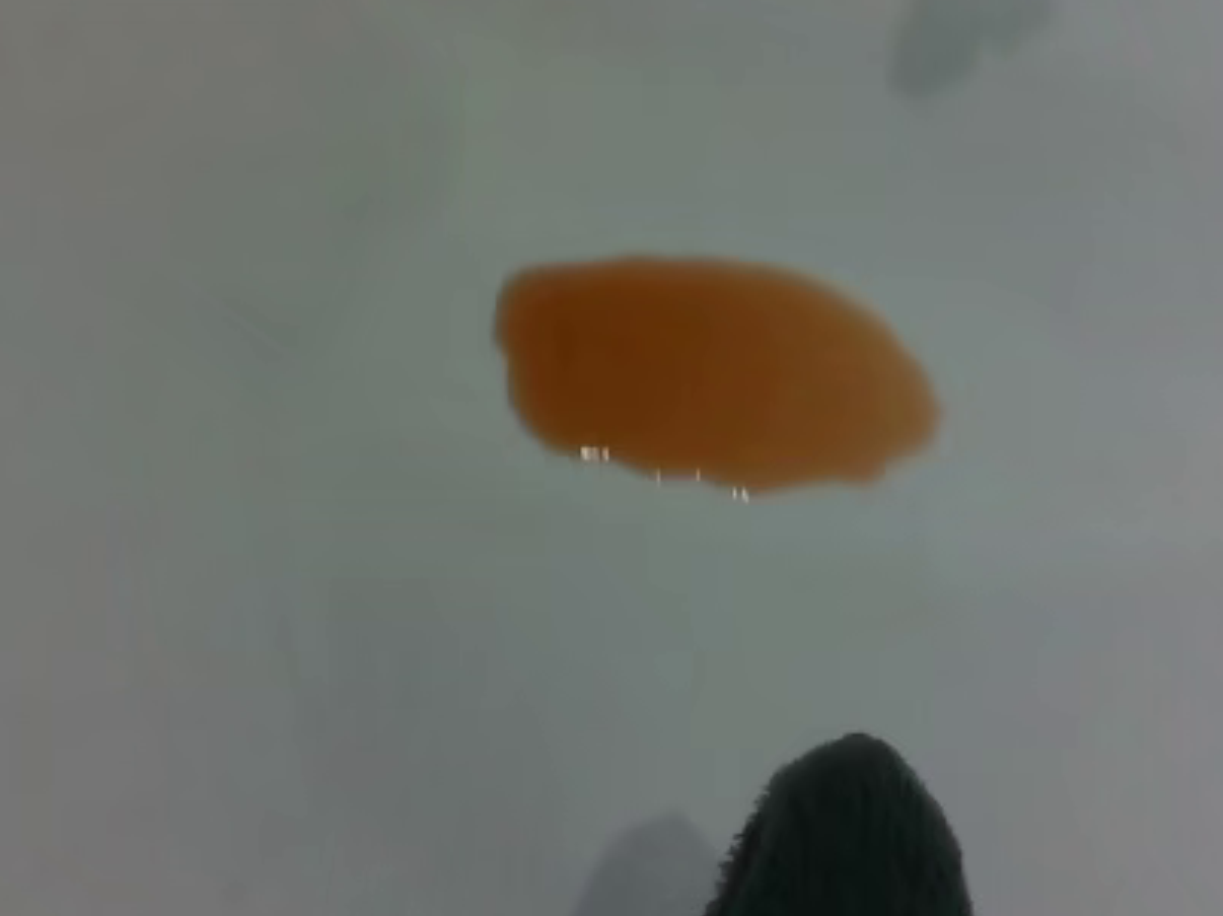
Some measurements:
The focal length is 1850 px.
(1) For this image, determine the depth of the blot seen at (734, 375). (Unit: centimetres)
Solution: 27.6
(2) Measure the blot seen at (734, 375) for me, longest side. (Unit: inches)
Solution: 2.6
